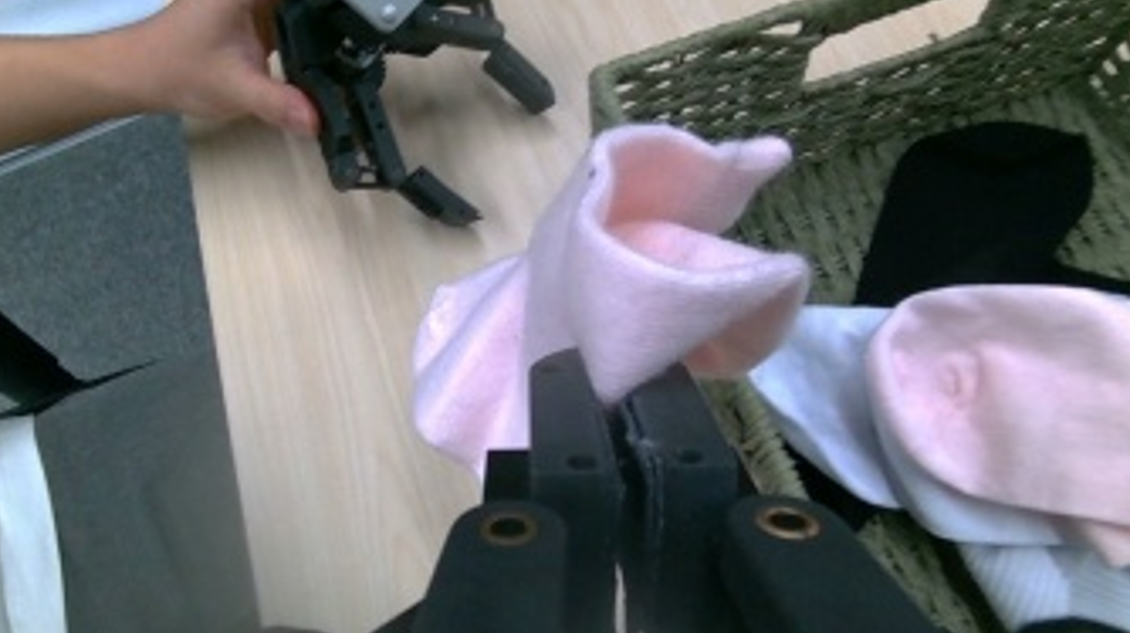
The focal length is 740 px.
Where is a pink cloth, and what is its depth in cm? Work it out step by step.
Pixel: (1030, 407)
Edges: (1035, 289), (1035, 509)
Size in the image = 509 - 289 = 220 px
Physical size ≈ 7.5 cm
Distance from the camera = focal length * physical size / size in the image = 740 * 7.5 / 220 = 25.2 cm
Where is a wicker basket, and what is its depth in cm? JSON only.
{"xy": [1104, 52], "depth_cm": 34.5}
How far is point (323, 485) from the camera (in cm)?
34.4
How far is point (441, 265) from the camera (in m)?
0.380
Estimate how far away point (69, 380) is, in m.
0.614
